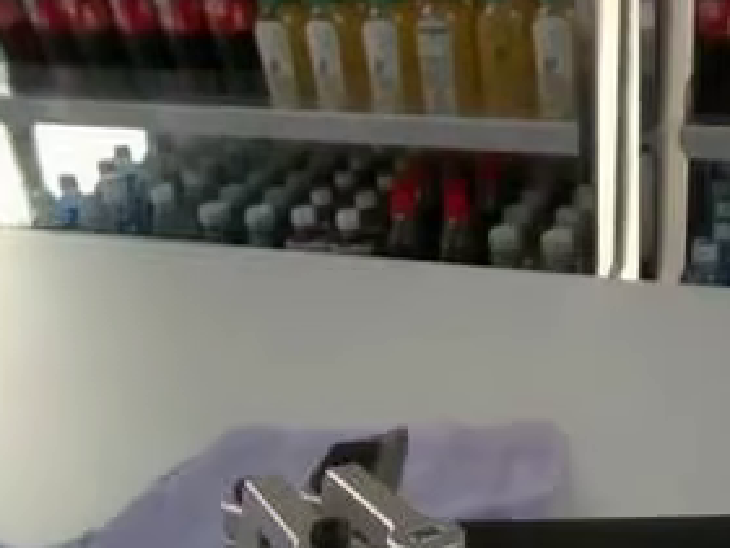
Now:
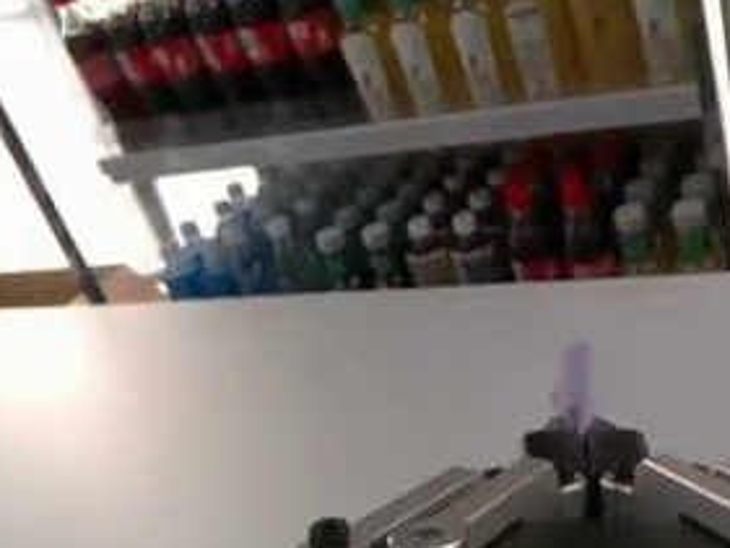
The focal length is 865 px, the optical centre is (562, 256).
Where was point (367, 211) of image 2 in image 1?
[255, 193]
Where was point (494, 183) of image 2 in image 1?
[383, 185]
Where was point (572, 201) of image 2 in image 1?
[453, 214]
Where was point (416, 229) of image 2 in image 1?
[300, 218]
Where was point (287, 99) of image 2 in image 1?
[191, 70]
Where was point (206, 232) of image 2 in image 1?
[85, 188]
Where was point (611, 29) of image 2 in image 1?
[511, 61]
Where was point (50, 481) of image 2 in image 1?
out of view
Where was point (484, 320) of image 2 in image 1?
[345, 287]
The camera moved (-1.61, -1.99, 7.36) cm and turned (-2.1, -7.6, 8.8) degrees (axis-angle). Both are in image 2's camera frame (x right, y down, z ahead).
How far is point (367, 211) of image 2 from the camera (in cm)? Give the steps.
In image 1: (255, 193)
Lens distortion: small
With the camera's turn undone = (255, 193) rotated by (2.1, 7.6, -8.8) degrees = (370, 202)
Disparity in y = 202 - 211 = -9 px, too small to triangulate
Depth ≈ 124.5 cm
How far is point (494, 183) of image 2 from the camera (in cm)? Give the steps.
In image 1: (383, 185)
Lens distortion: small
With the camera's turn undone = (383, 185) rotated by (2.1, 7.6, -8.8) degrees = (488, 174)
Disparity in y = 174 - 183 = -9 px, too small to triangulate
Depth ≈ 119.1 cm
